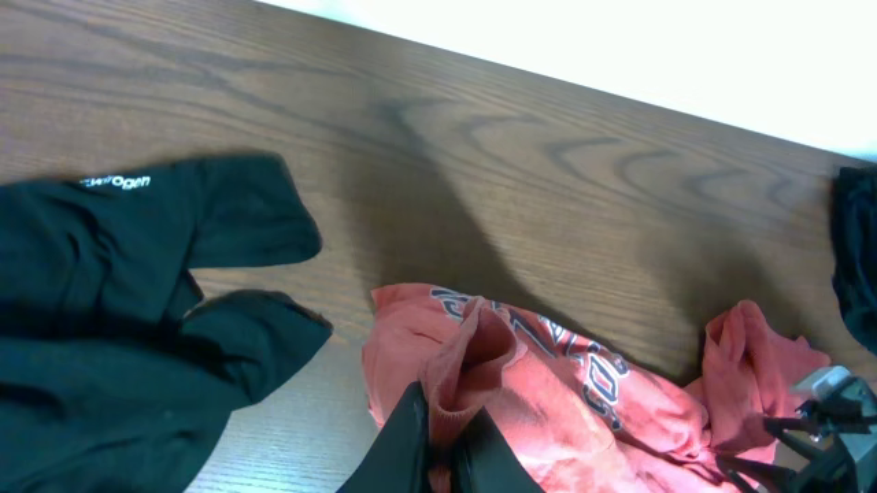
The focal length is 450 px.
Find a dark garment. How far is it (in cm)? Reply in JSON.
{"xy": [854, 193], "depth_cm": 59.9}
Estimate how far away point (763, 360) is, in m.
0.50
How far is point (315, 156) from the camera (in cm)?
46.4
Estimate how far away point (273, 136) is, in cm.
45.8
